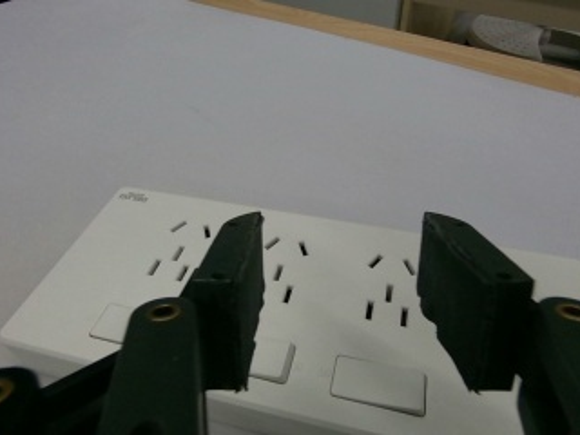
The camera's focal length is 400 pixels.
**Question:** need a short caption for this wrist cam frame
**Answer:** Gripper over a white power outlet panel

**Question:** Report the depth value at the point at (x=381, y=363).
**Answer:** It's 12.9 centimetres away.

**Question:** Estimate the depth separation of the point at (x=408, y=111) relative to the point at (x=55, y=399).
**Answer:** Roughly 21.7 centimetres.

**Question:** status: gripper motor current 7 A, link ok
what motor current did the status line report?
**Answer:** The gripper motor current was reported as 7 A.

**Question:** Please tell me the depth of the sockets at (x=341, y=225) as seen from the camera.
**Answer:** Around 17.3 centimetres.

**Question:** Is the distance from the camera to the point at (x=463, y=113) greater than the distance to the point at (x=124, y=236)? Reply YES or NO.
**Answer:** YES

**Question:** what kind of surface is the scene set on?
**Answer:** It's a plain, pale surface with a wooden edge along the far side.

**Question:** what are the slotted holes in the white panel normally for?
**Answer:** Plugging in electrical appliances

